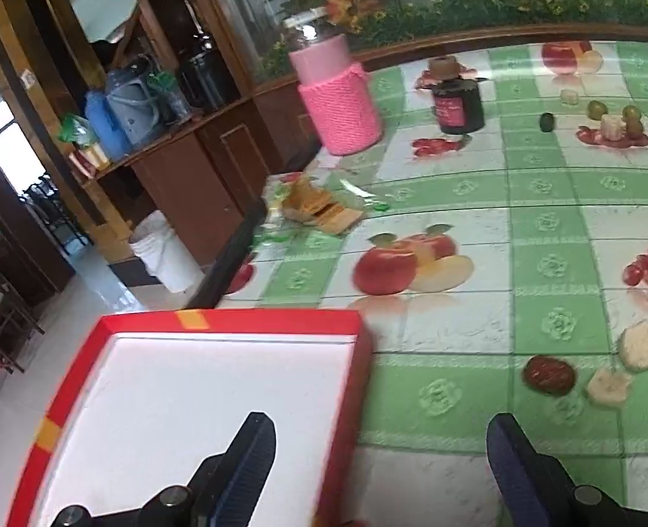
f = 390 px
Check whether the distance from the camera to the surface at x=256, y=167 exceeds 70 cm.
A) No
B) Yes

B) Yes

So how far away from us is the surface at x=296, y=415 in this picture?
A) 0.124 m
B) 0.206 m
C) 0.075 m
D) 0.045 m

B) 0.206 m

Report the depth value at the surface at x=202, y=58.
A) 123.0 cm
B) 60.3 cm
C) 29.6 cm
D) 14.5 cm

A) 123.0 cm

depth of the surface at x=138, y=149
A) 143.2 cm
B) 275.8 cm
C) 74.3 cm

A) 143.2 cm

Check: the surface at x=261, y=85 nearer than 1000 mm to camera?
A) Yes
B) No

B) No

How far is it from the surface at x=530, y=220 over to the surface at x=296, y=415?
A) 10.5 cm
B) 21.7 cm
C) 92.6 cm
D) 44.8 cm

B) 21.7 cm

